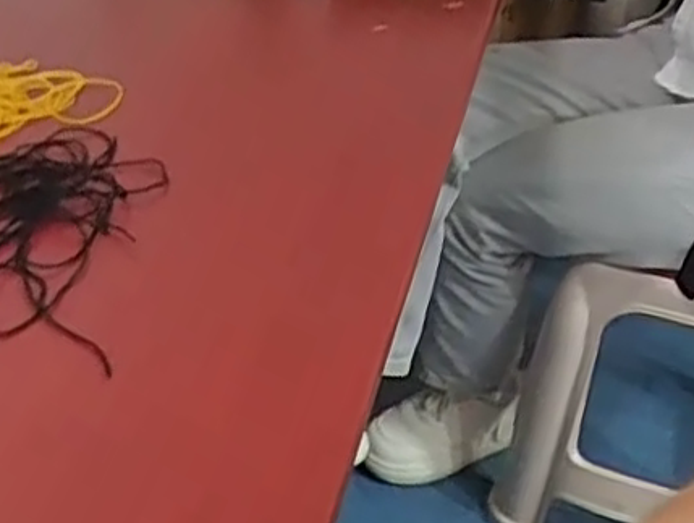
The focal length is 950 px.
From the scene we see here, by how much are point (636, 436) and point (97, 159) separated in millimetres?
1146

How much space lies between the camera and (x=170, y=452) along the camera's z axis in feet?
1.126

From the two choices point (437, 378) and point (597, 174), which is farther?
point (437, 378)

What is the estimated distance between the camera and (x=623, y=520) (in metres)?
1.231

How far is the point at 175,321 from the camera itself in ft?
1.305

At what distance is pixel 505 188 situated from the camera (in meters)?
1.037

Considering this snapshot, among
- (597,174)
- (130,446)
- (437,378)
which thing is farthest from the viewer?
(437,378)

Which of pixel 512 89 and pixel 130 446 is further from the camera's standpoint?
pixel 512 89

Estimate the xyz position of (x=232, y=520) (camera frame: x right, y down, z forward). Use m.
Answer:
(-0.039, 0.087, 0.320)

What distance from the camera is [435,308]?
3.989ft

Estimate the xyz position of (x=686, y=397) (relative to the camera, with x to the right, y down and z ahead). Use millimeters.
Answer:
(552, 220, 1569)

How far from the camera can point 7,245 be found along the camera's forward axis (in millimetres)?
452

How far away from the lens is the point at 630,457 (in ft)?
4.713

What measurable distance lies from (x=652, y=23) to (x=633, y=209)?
0.874 ft

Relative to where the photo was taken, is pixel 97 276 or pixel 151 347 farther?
pixel 97 276

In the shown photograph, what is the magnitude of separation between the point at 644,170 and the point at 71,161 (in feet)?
2.217

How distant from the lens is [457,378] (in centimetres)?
134.3

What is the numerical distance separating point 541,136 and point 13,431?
2.665ft

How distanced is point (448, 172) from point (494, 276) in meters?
0.169

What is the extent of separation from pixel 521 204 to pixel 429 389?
16.67 inches

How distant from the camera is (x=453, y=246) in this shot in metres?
1.119

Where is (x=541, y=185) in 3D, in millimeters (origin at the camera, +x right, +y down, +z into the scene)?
(210, -83, 1031)

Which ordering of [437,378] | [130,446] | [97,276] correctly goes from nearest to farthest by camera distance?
[130,446], [97,276], [437,378]
